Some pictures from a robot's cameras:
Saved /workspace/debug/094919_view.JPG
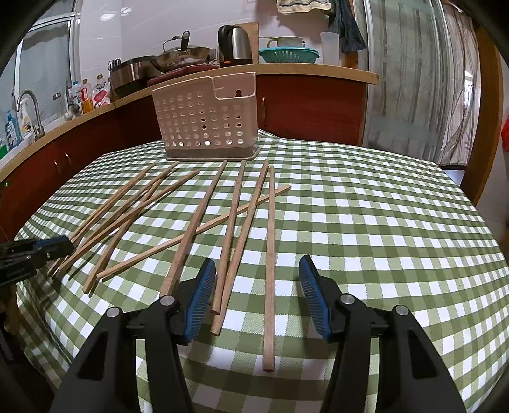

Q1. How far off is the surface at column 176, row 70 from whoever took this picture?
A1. 64.2 cm.

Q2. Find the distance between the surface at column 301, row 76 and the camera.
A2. 48.1 cm.

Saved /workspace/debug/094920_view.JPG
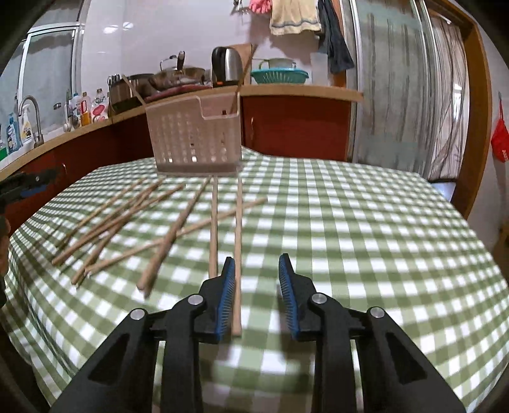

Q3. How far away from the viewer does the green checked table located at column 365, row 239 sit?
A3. 18.0 cm.

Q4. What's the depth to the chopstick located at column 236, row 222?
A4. 21.5 cm.

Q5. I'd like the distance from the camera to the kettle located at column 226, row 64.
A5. 64.6 cm.

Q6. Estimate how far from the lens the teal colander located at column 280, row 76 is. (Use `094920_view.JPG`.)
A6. 72.4 cm.

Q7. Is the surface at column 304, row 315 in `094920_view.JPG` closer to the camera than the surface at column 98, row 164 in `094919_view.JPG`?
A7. Yes.

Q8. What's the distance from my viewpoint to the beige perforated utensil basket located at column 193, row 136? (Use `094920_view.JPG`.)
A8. 29.9 cm.

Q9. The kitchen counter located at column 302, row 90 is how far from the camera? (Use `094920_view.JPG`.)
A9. 51.1 cm.

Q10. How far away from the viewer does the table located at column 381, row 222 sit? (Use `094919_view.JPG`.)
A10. 17.7 cm.

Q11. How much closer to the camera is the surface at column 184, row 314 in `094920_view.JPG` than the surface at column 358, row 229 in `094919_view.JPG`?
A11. 10.5 cm.

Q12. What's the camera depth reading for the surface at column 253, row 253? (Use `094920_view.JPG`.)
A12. 17.4 cm.

